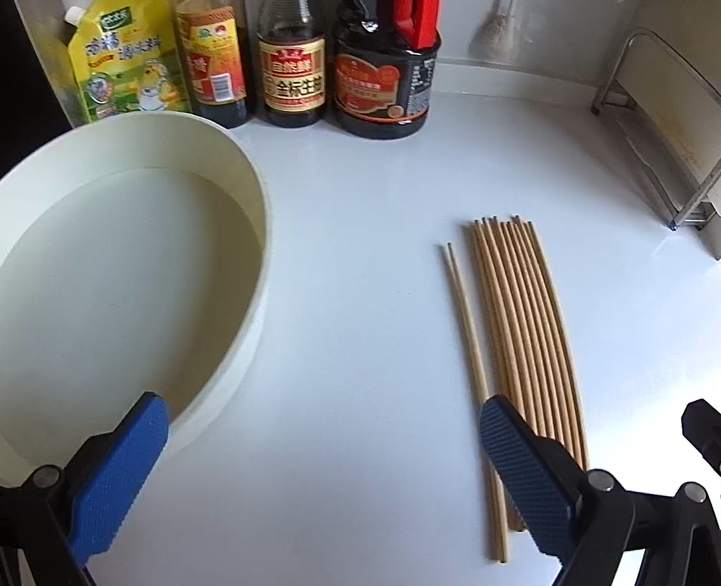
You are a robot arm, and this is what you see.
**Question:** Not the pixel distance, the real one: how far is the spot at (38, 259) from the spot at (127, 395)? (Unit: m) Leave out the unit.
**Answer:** 0.164

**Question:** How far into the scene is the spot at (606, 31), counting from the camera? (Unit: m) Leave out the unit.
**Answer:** 0.347

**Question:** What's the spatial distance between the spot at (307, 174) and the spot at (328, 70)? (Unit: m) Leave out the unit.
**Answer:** 0.113

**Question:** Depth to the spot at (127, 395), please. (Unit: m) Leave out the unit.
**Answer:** 0.206

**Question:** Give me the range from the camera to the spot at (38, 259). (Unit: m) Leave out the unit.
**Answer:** 0.246

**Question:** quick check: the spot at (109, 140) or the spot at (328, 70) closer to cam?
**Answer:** spot at (109, 140)

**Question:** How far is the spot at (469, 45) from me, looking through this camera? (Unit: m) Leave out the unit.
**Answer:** 0.383

